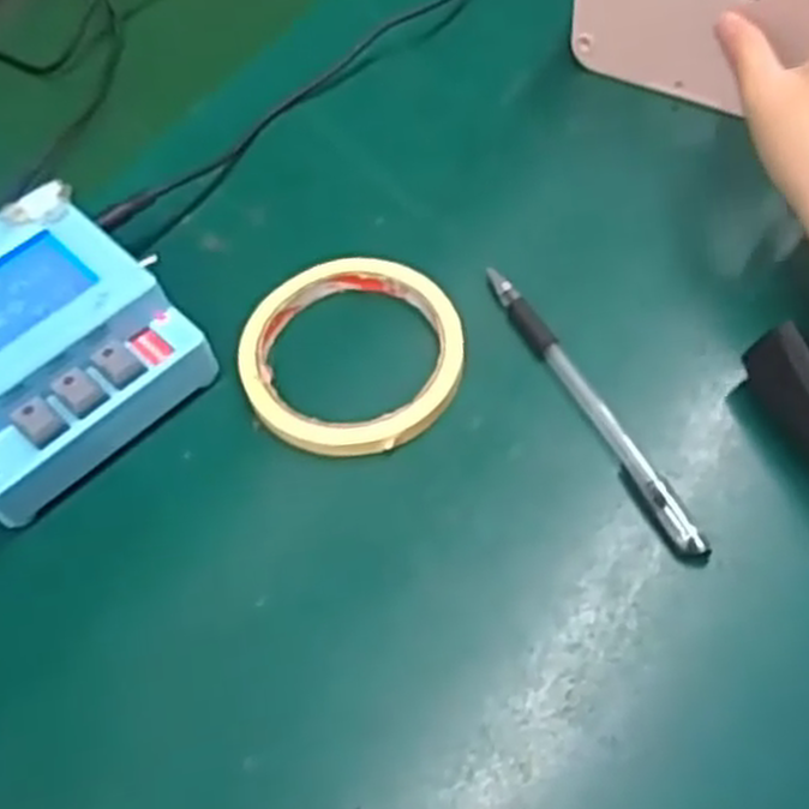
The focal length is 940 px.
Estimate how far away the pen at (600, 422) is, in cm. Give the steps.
Edge pixels: (492, 268), (701, 564)
Physical span across the view ~ 15.0 cm
Span in pixels = sqrt((701 - 492)**2 + (564 - 268)**2) = 362 px
Depth = focal length * physical span / span in pixels = 940 * 15.0 / 362 = 39.0 cm
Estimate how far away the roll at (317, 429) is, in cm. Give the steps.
Edge pixels: (235, 358), (466, 356)
Physical span across the view ~ 9.7 cm
Span in pixels = sqrt((466 - 235)**2 + (358 - 356)**2) = 231 px
Depth = focal length * physical span / span in pixels = 940 * 9.7 / 231 = 39.5 cm
